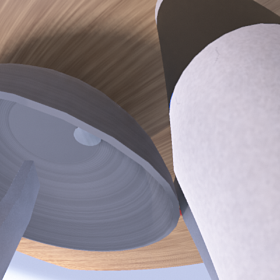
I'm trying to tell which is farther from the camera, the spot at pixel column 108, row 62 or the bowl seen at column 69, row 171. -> the bowl seen at column 69, row 171
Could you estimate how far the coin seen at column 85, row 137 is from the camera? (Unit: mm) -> 160mm
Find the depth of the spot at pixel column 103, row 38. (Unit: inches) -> 4.3in
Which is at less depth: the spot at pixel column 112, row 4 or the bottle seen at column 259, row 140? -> the bottle seen at column 259, row 140
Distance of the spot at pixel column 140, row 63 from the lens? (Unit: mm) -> 121mm
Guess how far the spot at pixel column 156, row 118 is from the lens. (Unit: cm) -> 15.2cm
